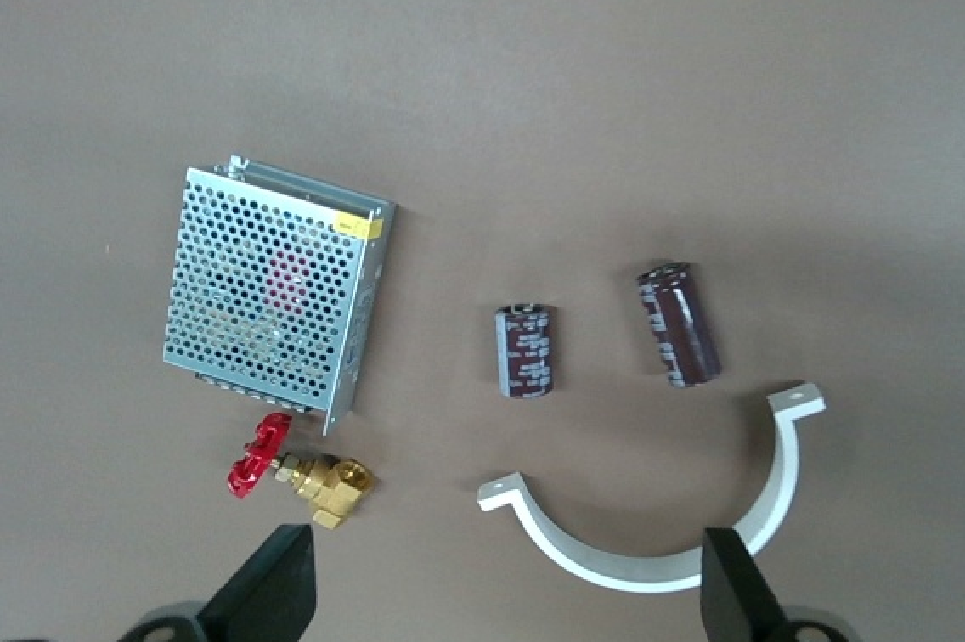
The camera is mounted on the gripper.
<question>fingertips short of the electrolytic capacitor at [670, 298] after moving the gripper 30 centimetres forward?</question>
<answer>No</answer>
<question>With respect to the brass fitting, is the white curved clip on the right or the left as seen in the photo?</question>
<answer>Right</answer>
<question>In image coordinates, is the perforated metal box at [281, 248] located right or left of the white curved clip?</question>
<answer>Left</answer>
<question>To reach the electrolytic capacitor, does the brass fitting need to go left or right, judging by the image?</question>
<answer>Right</answer>
